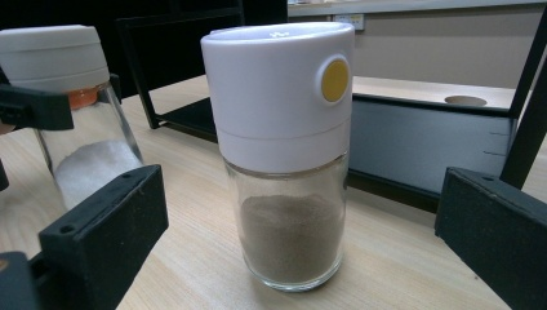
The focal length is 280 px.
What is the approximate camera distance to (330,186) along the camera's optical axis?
129mm

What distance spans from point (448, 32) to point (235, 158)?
157.7 centimetres

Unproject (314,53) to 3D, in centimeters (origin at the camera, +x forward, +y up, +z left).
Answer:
(9.4, 3.4, -1.4)

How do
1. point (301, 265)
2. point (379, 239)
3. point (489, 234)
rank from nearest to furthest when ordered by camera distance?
1. point (489, 234)
2. point (301, 265)
3. point (379, 239)

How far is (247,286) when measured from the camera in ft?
0.535

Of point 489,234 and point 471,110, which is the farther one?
point 471,110

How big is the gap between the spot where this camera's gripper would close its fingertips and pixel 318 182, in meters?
0.017

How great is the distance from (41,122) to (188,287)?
153mm

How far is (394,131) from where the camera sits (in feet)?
1.032

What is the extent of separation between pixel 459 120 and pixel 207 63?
316mm

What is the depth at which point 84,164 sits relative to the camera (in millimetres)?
213

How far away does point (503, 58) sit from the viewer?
49.31 inches

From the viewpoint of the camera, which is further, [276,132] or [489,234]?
[276,132]

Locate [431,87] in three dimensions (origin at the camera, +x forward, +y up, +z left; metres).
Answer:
(0.467, 0.113, -0.265)

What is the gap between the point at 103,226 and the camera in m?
0.062

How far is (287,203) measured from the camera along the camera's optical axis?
0.126m

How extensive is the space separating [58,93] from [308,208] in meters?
0.185

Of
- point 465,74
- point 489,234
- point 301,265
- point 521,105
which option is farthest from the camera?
point 465,74

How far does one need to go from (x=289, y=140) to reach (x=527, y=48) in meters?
1.595

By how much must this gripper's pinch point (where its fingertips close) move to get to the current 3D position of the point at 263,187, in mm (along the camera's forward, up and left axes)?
(11, -8, 13)

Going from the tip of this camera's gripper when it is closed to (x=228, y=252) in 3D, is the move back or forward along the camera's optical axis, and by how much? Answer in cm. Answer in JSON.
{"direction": "forward", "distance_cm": 7.3}

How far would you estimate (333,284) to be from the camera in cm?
16.0

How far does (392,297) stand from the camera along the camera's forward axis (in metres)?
0.150

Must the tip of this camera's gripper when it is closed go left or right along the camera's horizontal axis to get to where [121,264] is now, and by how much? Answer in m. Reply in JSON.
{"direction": "left", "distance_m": 0.046}

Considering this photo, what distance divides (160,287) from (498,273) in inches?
6.46

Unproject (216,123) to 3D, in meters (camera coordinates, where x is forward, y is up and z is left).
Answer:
(0.123, 0.014, 0.025)

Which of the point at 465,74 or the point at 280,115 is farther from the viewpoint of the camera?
the point at 465,74
